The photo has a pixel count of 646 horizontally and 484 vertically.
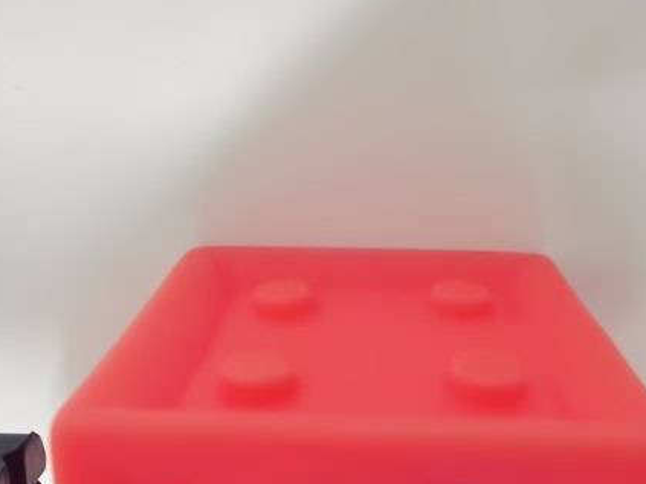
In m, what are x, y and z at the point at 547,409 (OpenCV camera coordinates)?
(0.021, 0.016, 0.072)

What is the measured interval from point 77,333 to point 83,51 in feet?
0.136

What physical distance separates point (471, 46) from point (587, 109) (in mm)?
18

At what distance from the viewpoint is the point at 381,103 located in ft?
0.348

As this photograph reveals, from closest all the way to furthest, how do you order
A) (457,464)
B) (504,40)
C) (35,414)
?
1. (457,464)
2. (504,40)
3. (35,414)

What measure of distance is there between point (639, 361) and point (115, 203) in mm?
81

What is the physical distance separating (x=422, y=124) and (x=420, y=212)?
1.3 centimetres

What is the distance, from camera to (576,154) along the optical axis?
0.107 m

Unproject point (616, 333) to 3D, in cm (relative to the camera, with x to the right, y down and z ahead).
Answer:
(4.4, 1.4, 11.4)

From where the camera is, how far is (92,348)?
0.119 m

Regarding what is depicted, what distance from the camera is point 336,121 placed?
0.107 m

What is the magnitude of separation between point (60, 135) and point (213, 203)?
23mm

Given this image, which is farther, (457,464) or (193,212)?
(193,212)

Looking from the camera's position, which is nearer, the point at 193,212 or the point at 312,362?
the point at 312,362

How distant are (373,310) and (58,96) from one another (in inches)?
2.08

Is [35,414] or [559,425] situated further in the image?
[35,414]

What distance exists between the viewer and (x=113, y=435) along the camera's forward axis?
6.7 cm

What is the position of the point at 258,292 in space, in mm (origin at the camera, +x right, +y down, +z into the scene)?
(-8, 6, 93)

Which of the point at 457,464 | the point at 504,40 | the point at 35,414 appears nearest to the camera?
the point at 457,464

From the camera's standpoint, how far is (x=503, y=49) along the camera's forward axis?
10.3 centimetres

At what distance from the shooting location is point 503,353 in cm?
8.2

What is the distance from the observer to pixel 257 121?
108 mm

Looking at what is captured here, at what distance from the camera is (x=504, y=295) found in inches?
3.81
